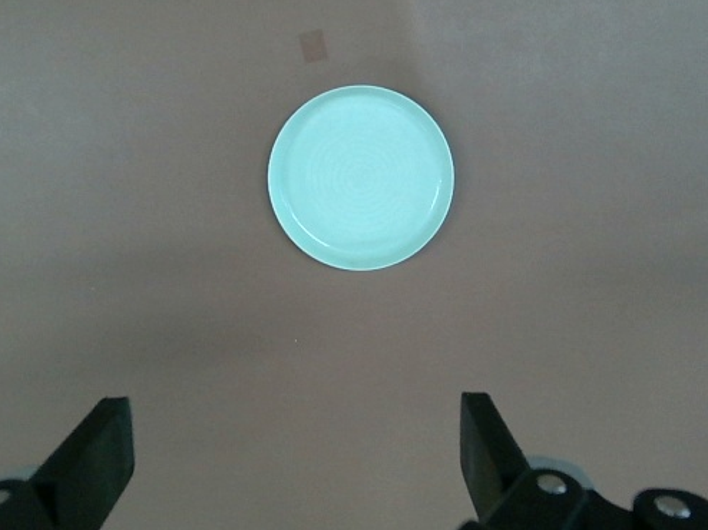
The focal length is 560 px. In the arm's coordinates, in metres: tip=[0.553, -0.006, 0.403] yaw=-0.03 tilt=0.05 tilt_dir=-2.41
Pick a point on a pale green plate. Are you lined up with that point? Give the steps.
Pale green plate: at (360, 161)
Where the gripper would land: (338, 207)
Offset right in the picture: about 0.024 m
Offset up in the picture: about 0.047 m
Picture right, in the arm's axes = (cos(yaw), sin(yaw)) = (cos(-0.03), sin(-0.03)) = (1.000, -0.030)
Picture up, in the arm's axes = (-sin(yaw), cos(yaw)) = (0.030, 1.000)
Move = offset right * picture right + offset up * picture up = 0.024 * (1.000, -0.030) + 0.047 * (0.030, 1.000) = (0.025, 0.046) m
Target = tip + move = (0.553, -0.006) + (0.025, 0.046) = (0.578, 0.040) m
Length of the move = sqrt(0.025^2 + 0.046^2) = 0.052 m
Lined up (within 0.02 m)? 0.052 >= 0.02, so no
